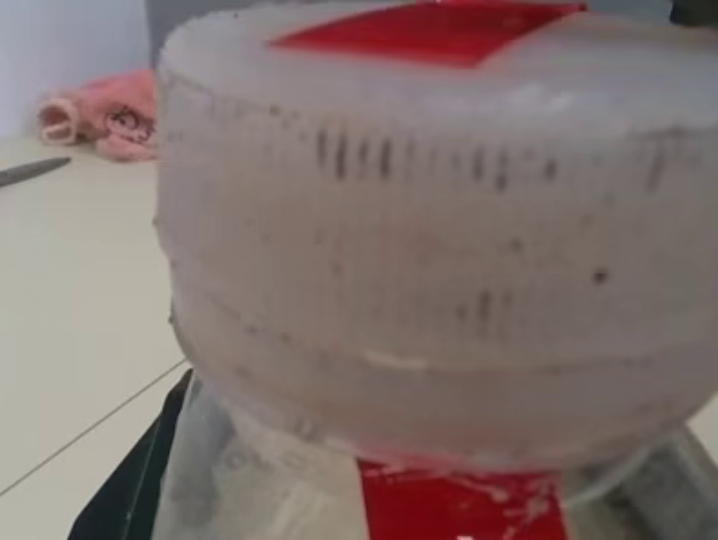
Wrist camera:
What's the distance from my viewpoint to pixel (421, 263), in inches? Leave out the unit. 2.3
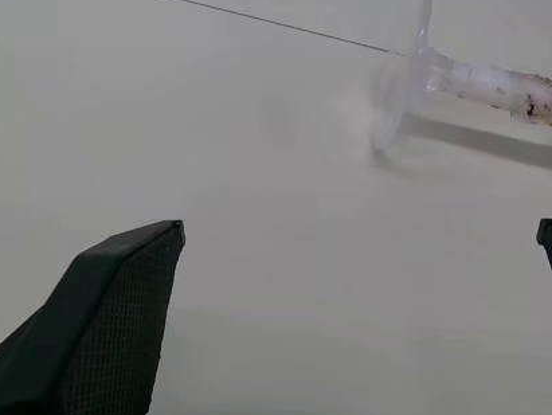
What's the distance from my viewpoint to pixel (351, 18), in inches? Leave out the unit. 11.2
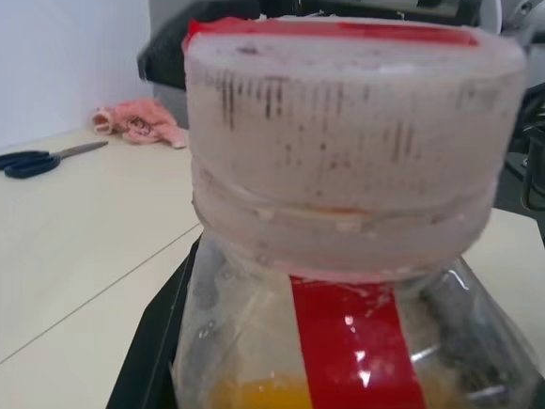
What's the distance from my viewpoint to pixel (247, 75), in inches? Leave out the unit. 2.5
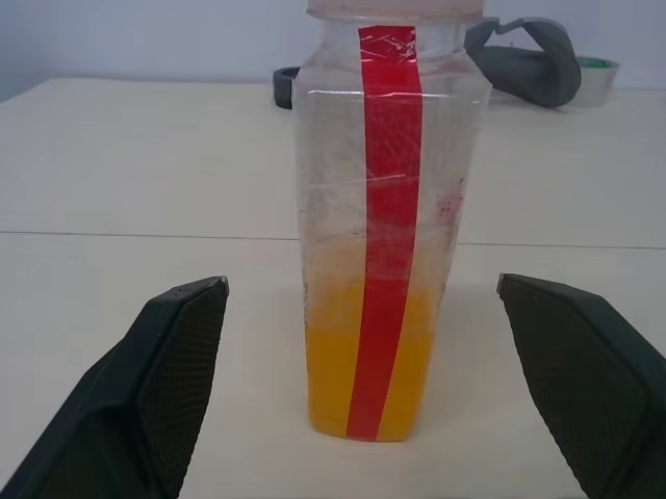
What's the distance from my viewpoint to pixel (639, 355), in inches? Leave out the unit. 2.5
